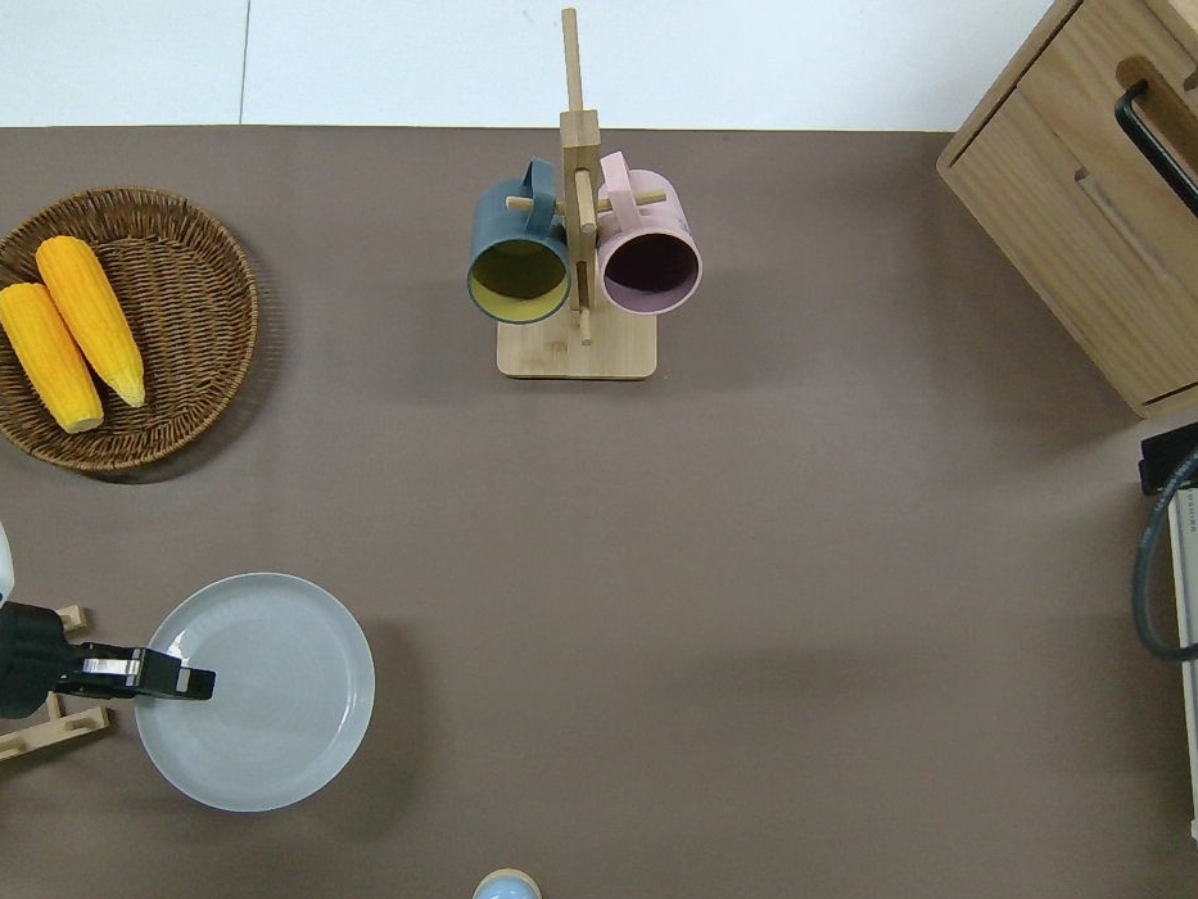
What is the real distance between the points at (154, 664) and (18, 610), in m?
0.09
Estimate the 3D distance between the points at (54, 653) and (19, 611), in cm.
3.5
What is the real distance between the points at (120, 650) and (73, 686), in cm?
3.7
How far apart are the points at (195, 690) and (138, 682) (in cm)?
9.0
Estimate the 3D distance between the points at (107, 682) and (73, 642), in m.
0.05
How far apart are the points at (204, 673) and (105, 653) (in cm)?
9.4
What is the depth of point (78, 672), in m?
0.59
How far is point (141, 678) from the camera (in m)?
0.60
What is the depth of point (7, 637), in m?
0.56
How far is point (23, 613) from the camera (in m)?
0.58
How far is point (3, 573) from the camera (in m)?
0.52
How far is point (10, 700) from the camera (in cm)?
56.6
